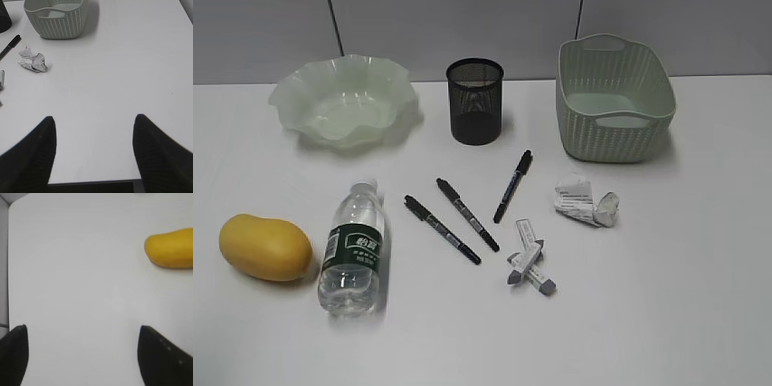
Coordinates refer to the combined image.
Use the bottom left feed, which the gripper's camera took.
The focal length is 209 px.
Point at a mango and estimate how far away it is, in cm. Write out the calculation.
Position in the image: (180, 247)
Opposite edges: (178, 230), (178, 268)
Size in pixels = 268 - 230 = 38 px
Actual size ≈ 6.0 cm
Depth = focal length × actual size / size in pixels = 209 × 6.0 / 38 = 33.0 cm
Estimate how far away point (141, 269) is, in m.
0.383
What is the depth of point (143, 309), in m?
0.358
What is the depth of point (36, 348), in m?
0.425
